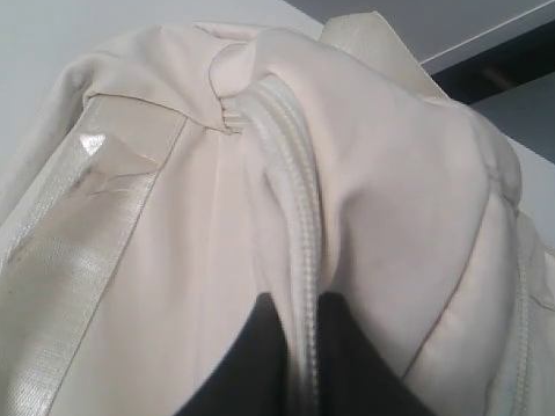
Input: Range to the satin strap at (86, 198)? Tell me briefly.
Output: Approximately 230 millimetres.
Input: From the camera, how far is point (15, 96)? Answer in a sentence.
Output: It's about 248 millimetres away.
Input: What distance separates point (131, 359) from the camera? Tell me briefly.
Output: Close to 224 millimetres.
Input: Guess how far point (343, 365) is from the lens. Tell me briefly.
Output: 88 millimetres, roughly.
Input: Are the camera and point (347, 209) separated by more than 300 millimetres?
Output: no
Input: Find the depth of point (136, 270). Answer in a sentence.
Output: I'd say 234 millimetres.
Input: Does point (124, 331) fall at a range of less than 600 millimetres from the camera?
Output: yes
